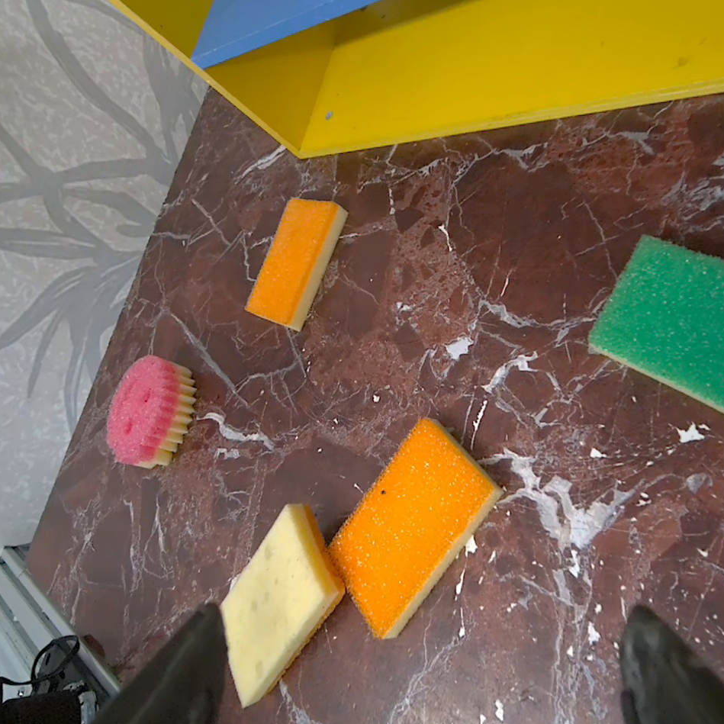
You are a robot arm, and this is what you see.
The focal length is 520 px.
(1) The orange rectangular sponge @ (407, 531) less wide than 46 millimetres?
Solution: No
(2) Next: overall length of the orange rectangular sponge @ (407, 531). I need it in millimetres. Just the number.
Solution: 117
(3) Can you tell how far the pink smiley sponge @ (152, 403) is from the camera in millimetres? Just the number.
Solution: 514
(4) How much distance separates the camera from the orange rectangular sponge @ (407, 531) in millimetres? Just the number.
Solution: 330
